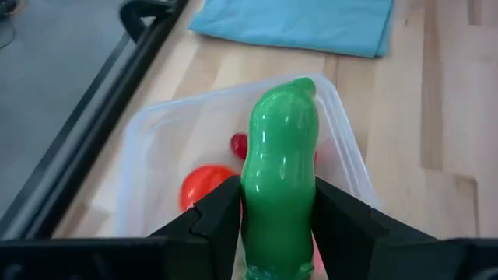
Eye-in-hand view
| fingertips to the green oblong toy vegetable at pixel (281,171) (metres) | right: 0.00 / up: 0.02 / back: 0.02 |
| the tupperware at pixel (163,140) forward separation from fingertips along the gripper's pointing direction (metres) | 0.17 |
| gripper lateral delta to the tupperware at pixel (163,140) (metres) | left: 0.11 |
